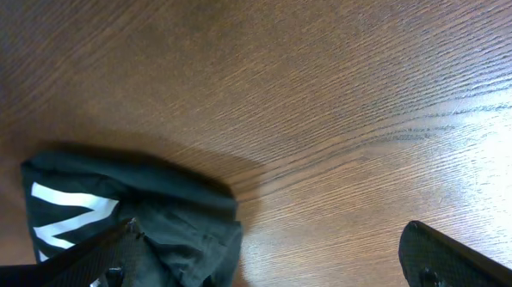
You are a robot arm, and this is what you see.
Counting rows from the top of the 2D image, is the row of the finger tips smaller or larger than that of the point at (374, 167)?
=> larger
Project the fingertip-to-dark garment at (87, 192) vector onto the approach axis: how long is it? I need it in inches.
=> about 6.1in
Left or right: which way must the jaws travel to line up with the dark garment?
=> left
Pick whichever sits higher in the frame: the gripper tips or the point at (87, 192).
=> the point at (87, 192)
